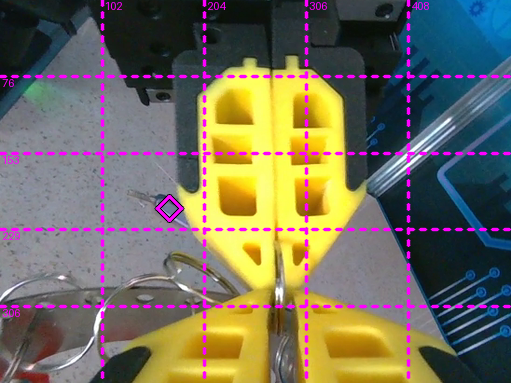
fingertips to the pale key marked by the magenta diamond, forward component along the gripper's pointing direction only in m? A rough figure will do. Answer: Approx. 0.26 m.
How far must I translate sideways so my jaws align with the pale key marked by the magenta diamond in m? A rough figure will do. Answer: Left: 0.12 m.
